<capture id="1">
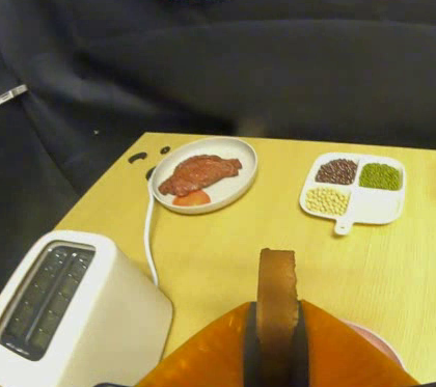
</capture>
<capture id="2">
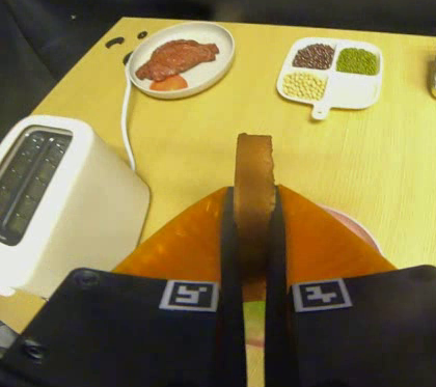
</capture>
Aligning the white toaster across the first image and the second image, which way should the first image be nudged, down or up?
up
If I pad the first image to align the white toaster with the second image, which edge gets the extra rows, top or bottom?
bottom
